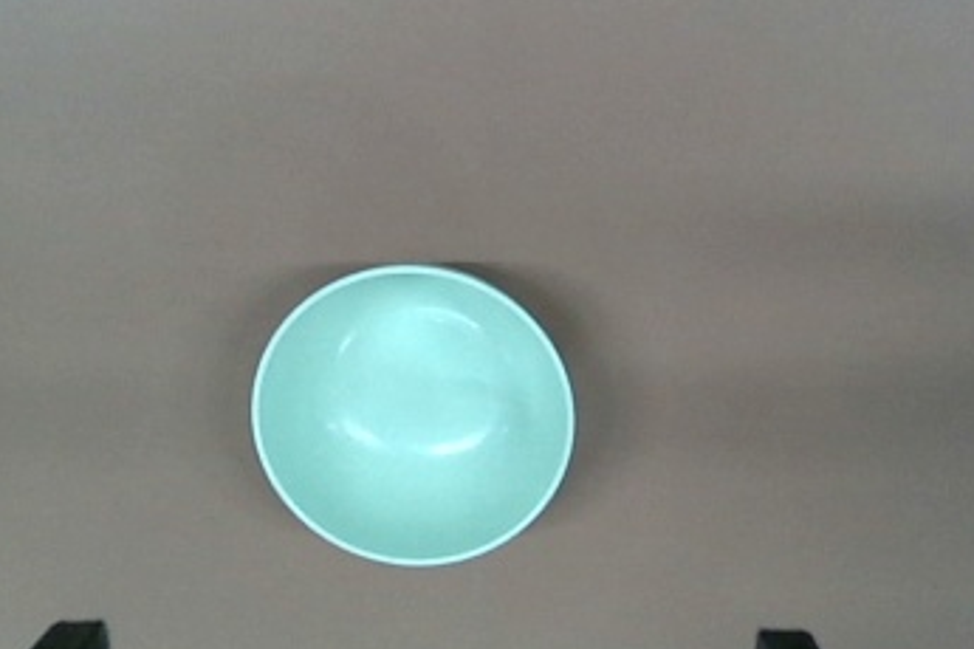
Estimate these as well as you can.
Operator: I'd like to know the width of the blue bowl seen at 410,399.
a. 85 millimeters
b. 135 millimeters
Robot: b. 135 millimeters
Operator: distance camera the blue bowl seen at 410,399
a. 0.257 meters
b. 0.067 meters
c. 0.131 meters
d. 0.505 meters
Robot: d. 0.505 meters
